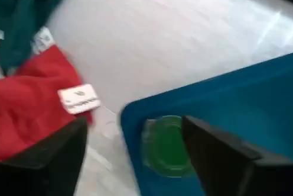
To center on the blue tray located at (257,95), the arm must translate right.
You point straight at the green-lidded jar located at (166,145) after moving 0.02 m to the right and 0.03 m down.
